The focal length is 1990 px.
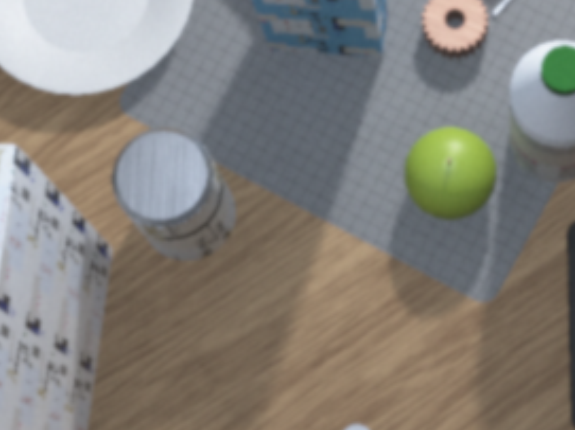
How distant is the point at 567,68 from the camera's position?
1.222m

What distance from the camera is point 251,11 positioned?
1.430m

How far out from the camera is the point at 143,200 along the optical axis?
1.281 m

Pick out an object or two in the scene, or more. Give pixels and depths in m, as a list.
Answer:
- can (175, 193): 1.280 m

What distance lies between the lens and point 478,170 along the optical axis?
133.3cm
